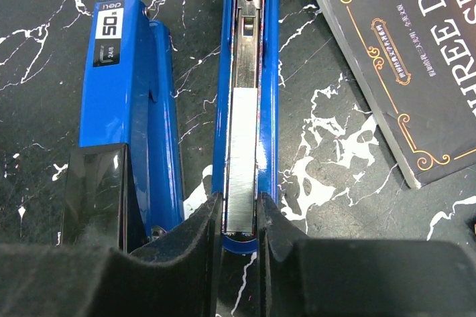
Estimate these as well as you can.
The separation between the fingertips and the book at 441,53 measures 5 inches.
